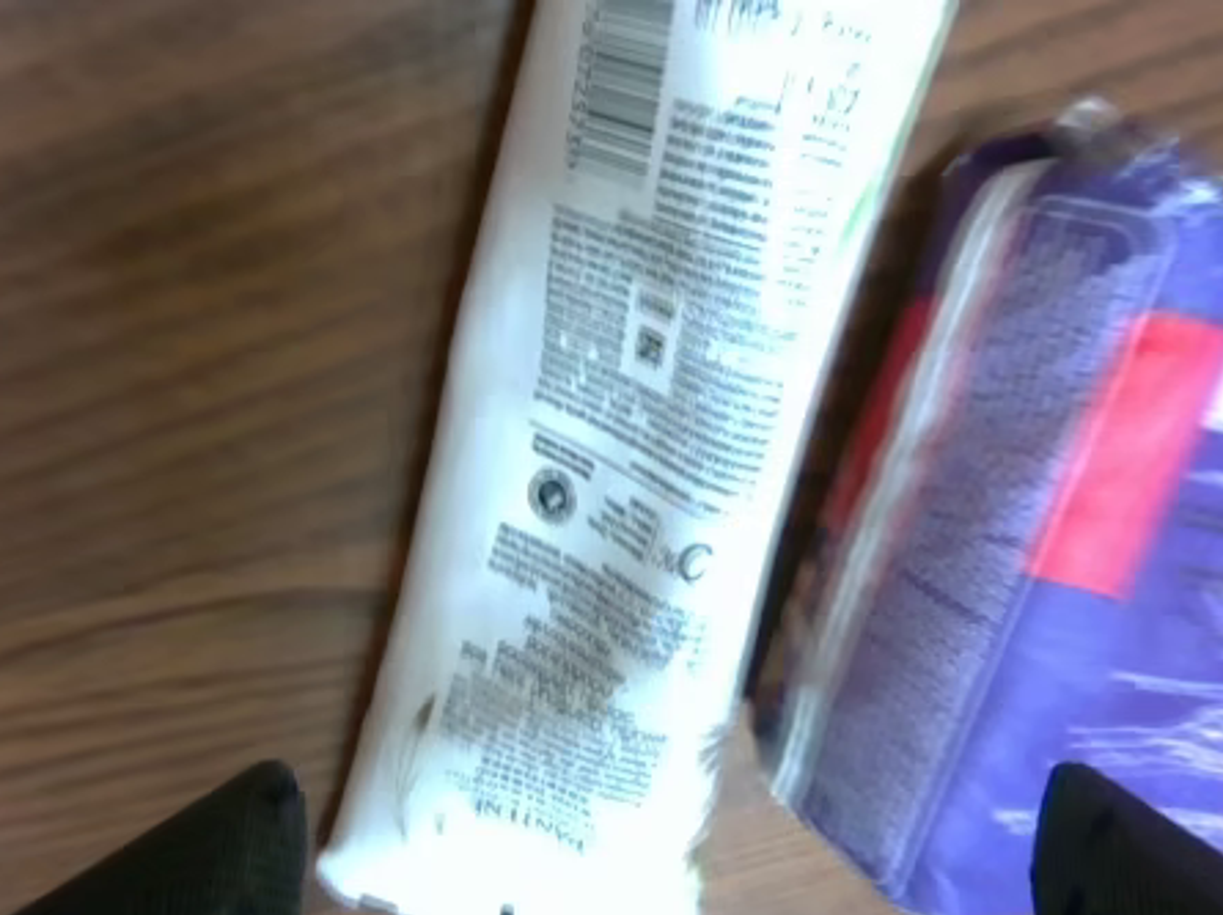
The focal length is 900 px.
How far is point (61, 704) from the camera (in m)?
0.16
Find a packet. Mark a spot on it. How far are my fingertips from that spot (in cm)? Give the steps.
Where the fingertips would meet: at (645, 813), depth ≈ 9.5 cm
Packet: at (710, 114), depth ≈ 10.4 cm
Ahead = object depth - fingertip depth = 10.4 - 9.5 = 0.9 cm
Right of the fingertips ≈ 0.7 cm
Down from the fingertips ≈ -7.9 cm
Distance = √(ahead² + right² + down²) = √(0.9² + 0.7² + (-7.9)²) = 8.0 cm
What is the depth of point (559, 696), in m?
0.14
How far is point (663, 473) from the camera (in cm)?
12.7
